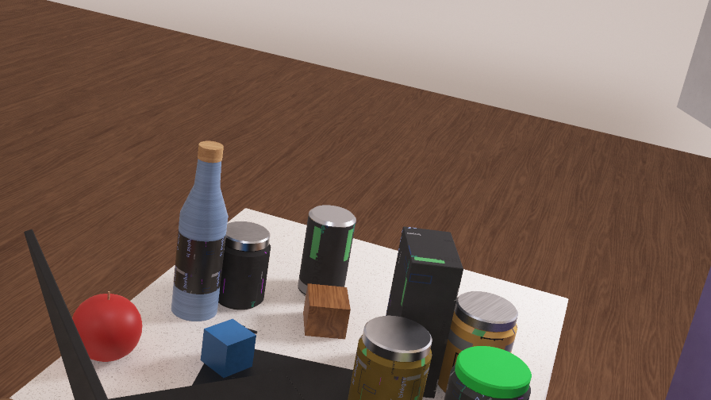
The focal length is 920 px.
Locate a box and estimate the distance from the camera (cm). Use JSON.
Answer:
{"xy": [427, 289], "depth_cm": 105.1}

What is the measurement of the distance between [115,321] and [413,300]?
33.7 cm

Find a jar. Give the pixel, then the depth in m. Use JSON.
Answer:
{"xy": [391, 360], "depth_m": 0.991}

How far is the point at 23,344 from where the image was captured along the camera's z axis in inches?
96.74

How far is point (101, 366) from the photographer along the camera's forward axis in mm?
1065

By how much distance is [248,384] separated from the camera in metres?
1.054

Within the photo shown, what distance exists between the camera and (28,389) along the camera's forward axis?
3.297 feet

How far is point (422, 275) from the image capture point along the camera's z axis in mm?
1044

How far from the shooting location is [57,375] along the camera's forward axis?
1.035 meters

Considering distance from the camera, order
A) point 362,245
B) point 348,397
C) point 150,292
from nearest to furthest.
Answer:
1. point 348,397
2. point 150,292
3. point 362,245

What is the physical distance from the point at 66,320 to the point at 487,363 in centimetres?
44.4

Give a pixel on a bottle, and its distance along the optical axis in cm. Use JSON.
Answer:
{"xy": [201, 240], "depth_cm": 114.2}

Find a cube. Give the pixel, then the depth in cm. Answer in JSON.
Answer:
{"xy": [228, 348], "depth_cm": 106.4}

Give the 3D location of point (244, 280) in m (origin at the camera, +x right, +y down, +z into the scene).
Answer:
(-0.145, 0.105, 1.208)

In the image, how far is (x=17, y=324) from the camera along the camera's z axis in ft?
8.340

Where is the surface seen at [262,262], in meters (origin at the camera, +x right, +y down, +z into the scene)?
(-0.122, 0.082, 1.211)

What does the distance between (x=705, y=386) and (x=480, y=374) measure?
14.36 inches

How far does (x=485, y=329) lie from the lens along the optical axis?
42.10 inches

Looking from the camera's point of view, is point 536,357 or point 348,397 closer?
point 348,397

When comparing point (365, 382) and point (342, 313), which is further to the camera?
point (342, 313)

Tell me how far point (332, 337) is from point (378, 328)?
0.635 feet
